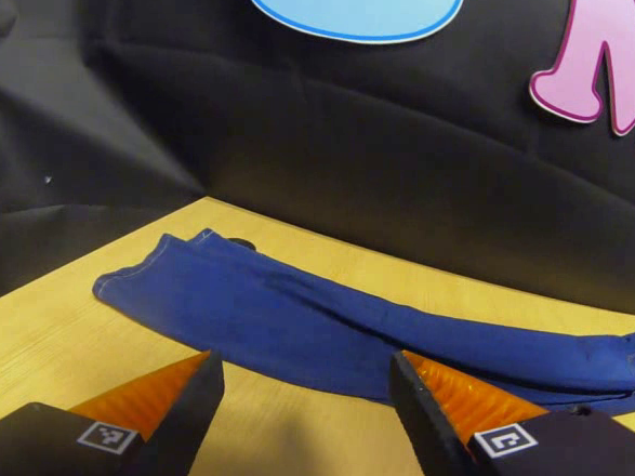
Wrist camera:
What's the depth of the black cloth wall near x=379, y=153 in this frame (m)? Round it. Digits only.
0.44
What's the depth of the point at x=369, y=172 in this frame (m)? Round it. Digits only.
0.47
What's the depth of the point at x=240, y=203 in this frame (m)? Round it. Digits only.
0.60
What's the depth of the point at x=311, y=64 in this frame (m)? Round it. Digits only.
0.38
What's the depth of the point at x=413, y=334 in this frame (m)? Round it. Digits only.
0.38
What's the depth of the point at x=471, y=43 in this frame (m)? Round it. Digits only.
0.31
